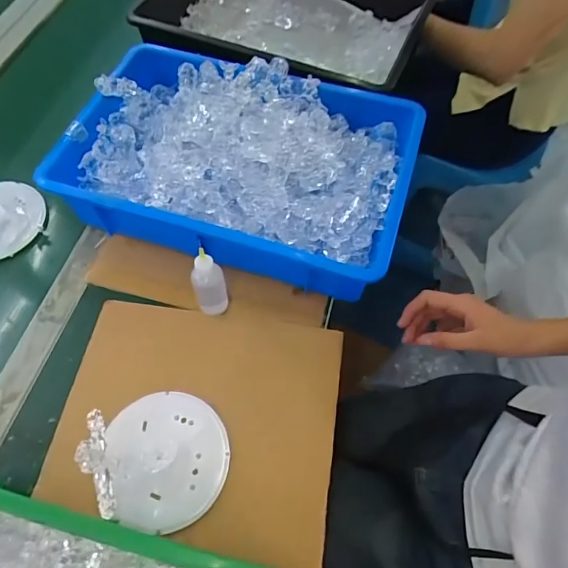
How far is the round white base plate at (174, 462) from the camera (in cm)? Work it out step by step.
Opposite edges: (166, 392), (166, 534)
Real size ≈ 14.2 cm
Apparent size = 534 − 392 = 142 px
Focal length ≈ 440 px
Distance from the camera = focal length × real size / apparent size = 440 × 14.2 / 142 = 44.0 cm
